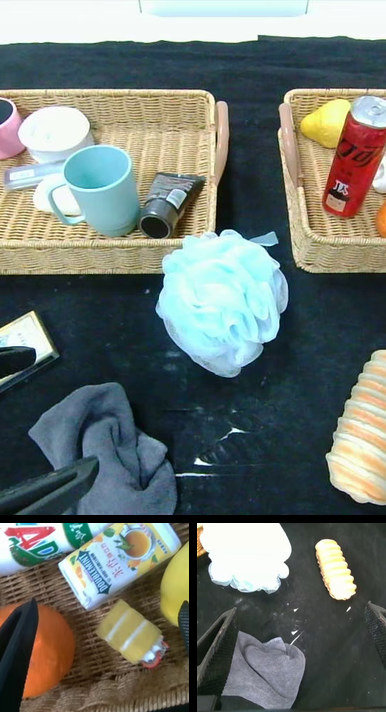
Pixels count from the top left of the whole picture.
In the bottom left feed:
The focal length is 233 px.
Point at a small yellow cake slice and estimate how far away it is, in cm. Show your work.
Pixel: (131, 633)
Edge pixels: (106, 615), (160, 658)
Apparent size = √((160 - 106)² + (658 - 615)²) = 69 px
True size ≈ 4.3 cm
Distance from the camera = focal length × true size / apparent size = 233 × 4.3 / 69 = 14.5 cm
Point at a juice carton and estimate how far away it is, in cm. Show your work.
Pixel: (121, 557)
Edge pixels: (103, 531), (136, 580)
Apparent size = √((136 - 103)² + (580 - 531)²) = 59 px
True size ≈ 4.1 cm
Distance from the camera = focal length × true size / apparent size = 233 × 4.1 / 59 = 16.2 cm
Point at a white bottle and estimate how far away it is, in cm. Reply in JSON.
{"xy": [49, 529], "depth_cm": 16.7}
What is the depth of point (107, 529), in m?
0.16
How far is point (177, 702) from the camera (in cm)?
14.0
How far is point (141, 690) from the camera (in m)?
0.17
